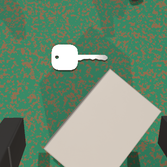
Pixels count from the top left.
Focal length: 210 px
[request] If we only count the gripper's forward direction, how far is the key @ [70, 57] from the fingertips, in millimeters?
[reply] 117mm more.
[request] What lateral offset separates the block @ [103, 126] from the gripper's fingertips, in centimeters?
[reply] Should be 1cm right.
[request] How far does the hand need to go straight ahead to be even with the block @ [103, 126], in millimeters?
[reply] 36mm forward.
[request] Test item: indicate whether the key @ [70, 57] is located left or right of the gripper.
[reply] Hmm, left.
